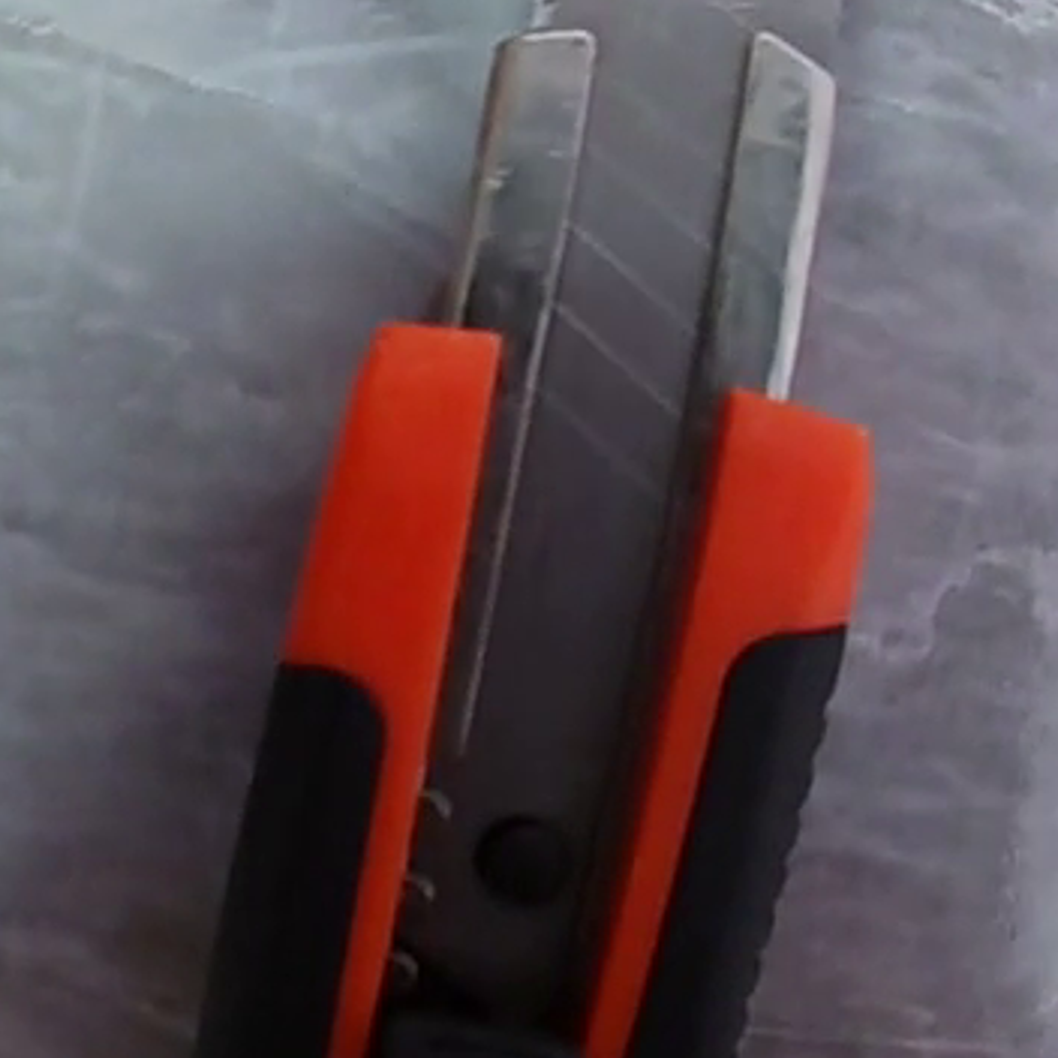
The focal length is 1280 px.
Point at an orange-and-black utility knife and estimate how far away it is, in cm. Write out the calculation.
Location: (566, 638)
Opposite edges: (279, 681), (798, 811)
Size in pixels = √((798 - 279)² + (811 - 681)²) = 535 px
Actual size ≈ 2.9 cm
Depth = focal length · actual size / size in pixels = 1280 · 2.9 / 535 = 6.9 cm
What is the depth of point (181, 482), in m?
0.078
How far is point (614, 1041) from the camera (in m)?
0.068
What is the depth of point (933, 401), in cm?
7.4
